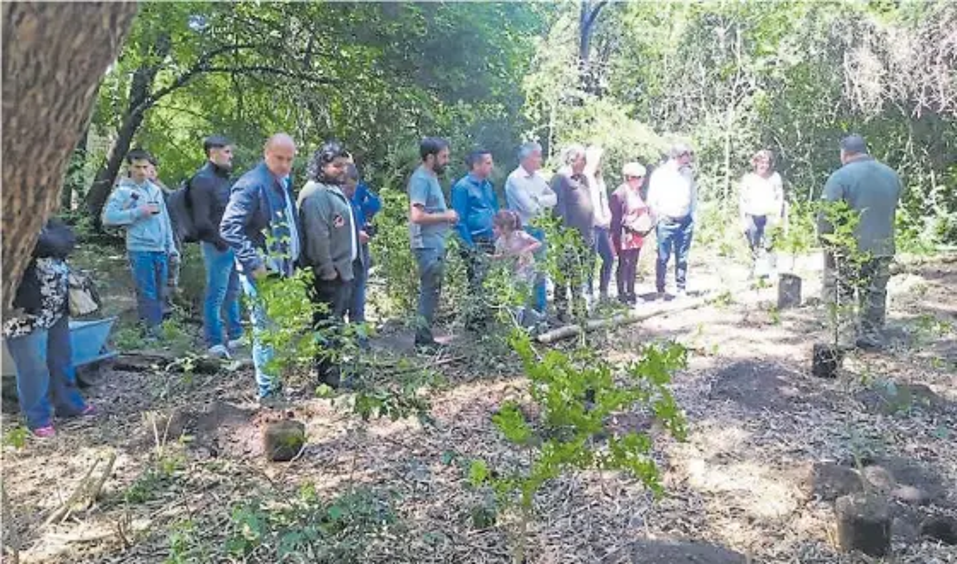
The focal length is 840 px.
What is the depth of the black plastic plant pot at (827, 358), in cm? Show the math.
Opposite edges: (826, 343), (826, 378)
Actual span ≈ 23.1 cm
Apparent span = 378 - 343 = 35 px
Distance = focal length · actual span / apparent span = 840 · 23.1 / 35 = 554.4 cm
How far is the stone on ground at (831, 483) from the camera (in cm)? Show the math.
Opposite edges: (806, 481), (862, 481)
Actual span ≈ 24.9 cm
Apparent span = 862 - 806 = 56 px
Distance = focal length · actual span / apparent span = 840 · 24.9 / 56 = 373.5 cm
